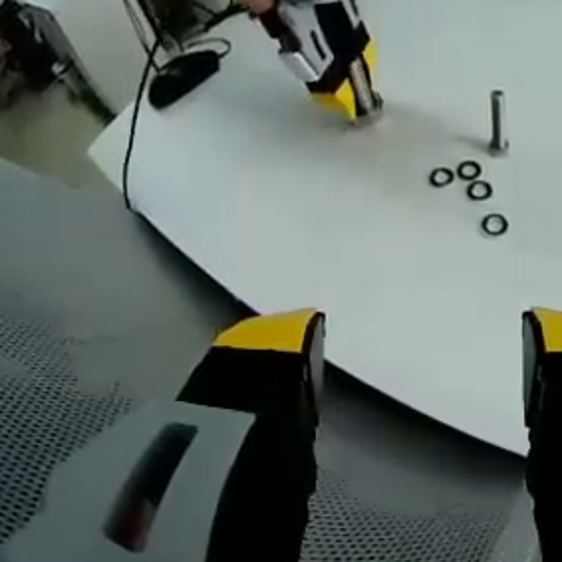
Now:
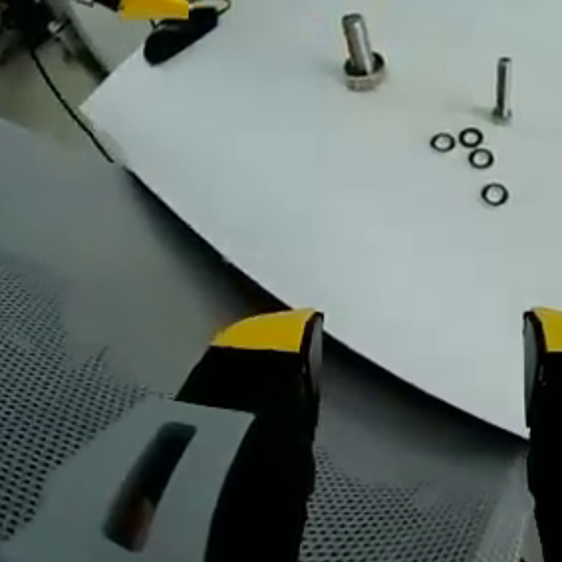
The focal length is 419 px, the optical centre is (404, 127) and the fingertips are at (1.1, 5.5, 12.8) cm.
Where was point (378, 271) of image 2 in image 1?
[380, 303]
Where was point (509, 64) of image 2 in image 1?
[502, 97]
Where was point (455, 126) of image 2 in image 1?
[453, 159]
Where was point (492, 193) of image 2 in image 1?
[492, 223]
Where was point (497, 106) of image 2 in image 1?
[493, 138]
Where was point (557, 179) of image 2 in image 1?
[554, 203]
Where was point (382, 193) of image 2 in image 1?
[383, 229]
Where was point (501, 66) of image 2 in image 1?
[494, 99]
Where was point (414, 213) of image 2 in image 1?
[415, 247]
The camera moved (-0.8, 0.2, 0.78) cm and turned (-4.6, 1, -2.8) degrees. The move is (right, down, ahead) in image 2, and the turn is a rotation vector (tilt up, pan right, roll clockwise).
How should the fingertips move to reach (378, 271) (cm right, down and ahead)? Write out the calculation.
Same point in image 1: (380, 303)
Lens distortion: large, but it has little effect on this depth
Without the rotation = (380, 303) rotated by (4.6, -1, 2.8) degrees = (366, 263)
Parallax in x = 366 - 378 = -12 px
Pixels from centre = 366 - 404 = -38 px
Depth = (focal length * move right - pixels from centre * move ahead) / parallax = (419 * (-0.8) - (-38) * 0.78) / (-12) = (-335.2 - (-29.64)) / (-12) = -305.56 / (-12) = 25.5 cm
Right of the camera ~ -1.7 cm
Down from the camera ~ 9.1 cm
Offset = (right, down, depth) - fingertips = (-1.7, 9.1, 25.5) - (1.1, 5.5, 12.8) = (-2.8, 3.6, 12.7) cm
Is that point where the fingertips would close? no
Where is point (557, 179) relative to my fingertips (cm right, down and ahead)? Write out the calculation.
Same point in image 1: (554, 203)
Lens distortion: small
Without the rotation = (554, 203) rotated by (4.6, -1, 2.8) degrees = (541, 175)
Parallax in x = 541 - 557 = -16 px
Pixels from centre = 541 - 404 = 137 px
Depth = (focal length * move right - pixels from centre * move ahead) / parallax = (419 * (-0.8) - 137 * 0.78) / (-16) = (-335.2 - 106.86) / (-16) = -442.06 / (-16) = 27.6 cm
Right of the camera ~ 10.6 cm
Down from the camera ~ 3.6 cm
Offset = (right, down, depth) - fingertips = (10.6, 3.6, 27.6) - (1.1, 5.5, 12.8) = (9.5, -1.9, 14.8) cm
Is that point where the fingertips would close? no
